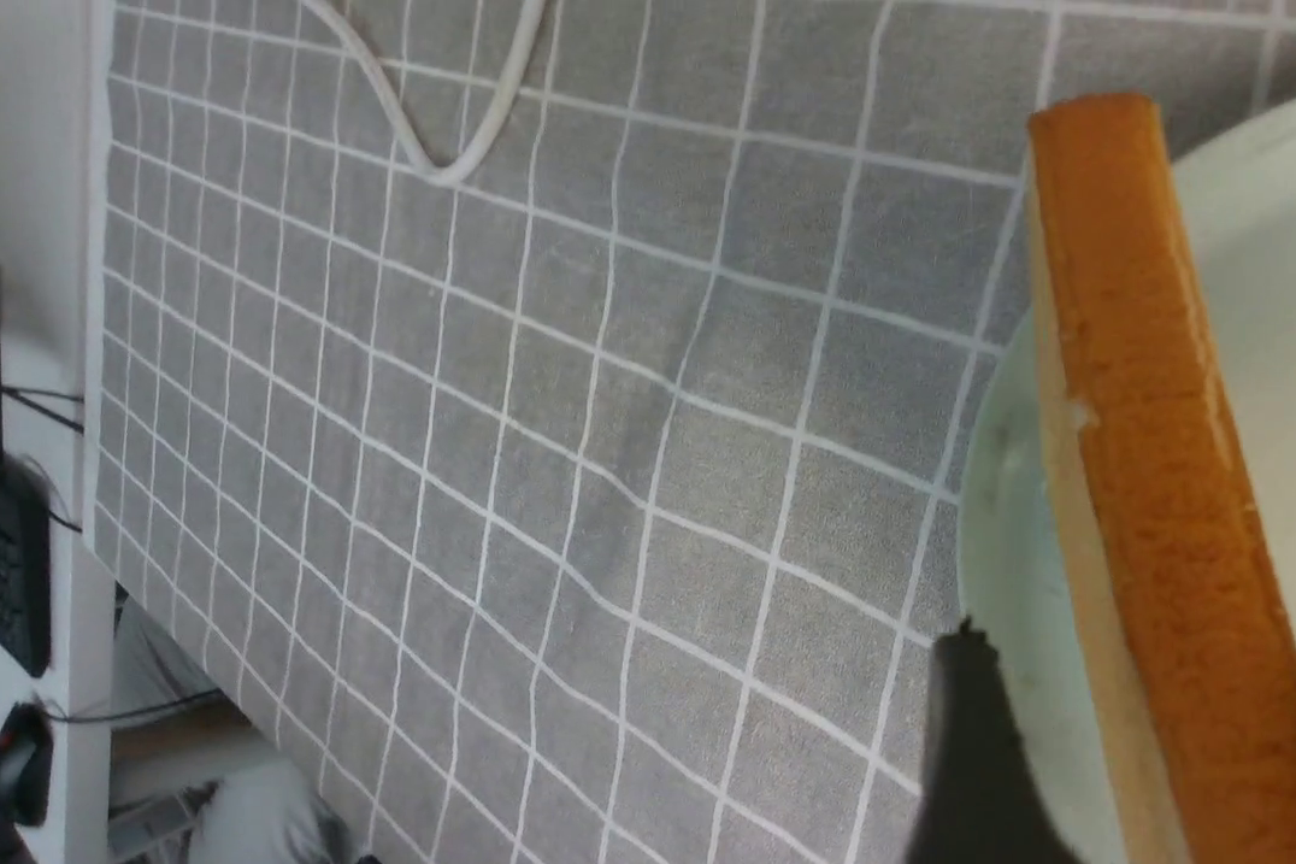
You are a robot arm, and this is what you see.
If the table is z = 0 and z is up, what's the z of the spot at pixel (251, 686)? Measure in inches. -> 0.0 inches
